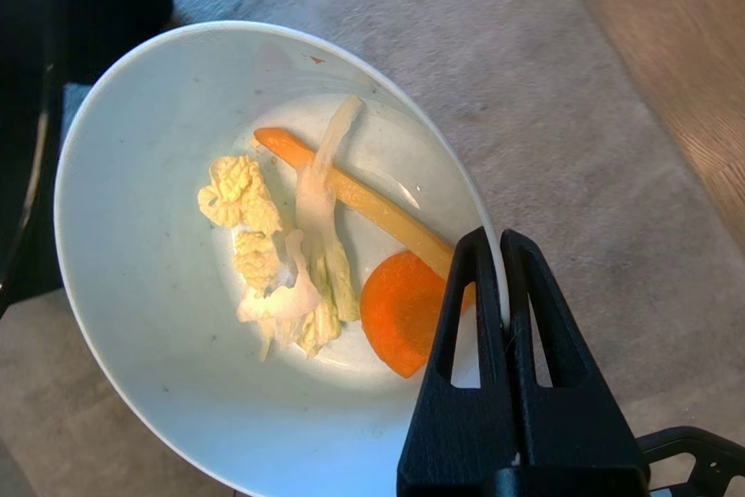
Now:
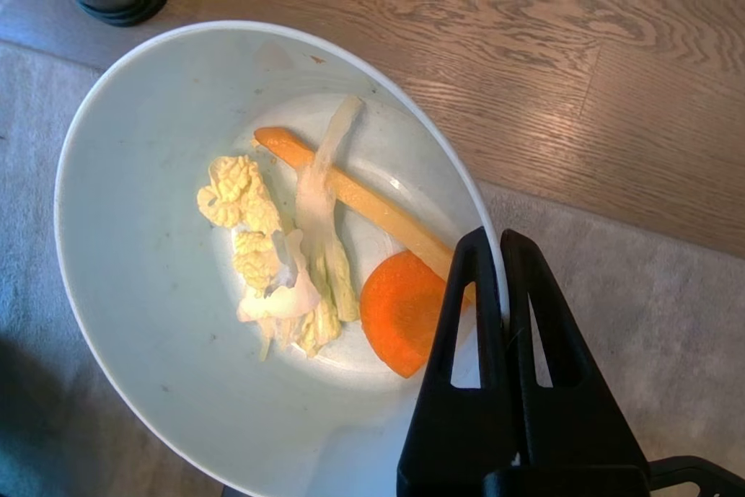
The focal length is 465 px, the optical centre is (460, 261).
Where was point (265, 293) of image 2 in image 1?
moved
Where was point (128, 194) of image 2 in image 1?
moved
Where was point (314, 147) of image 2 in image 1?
moved
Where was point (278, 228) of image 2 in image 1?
moved
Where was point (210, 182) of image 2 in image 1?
moved
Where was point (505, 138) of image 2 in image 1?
[707, 154]
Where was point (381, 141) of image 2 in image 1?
moved
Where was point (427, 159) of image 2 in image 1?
moved
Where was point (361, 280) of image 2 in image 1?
moved
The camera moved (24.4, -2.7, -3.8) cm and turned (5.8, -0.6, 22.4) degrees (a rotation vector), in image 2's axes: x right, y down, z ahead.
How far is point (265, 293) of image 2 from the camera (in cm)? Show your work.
Match in image 1: it moved, so can't triangulate
Estimated depth ≈ 15.6 cm
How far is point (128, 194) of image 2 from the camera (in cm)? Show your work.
Match in image 1: it moved, so can't triangulate
Estimated depth ≈ 13.3 cm
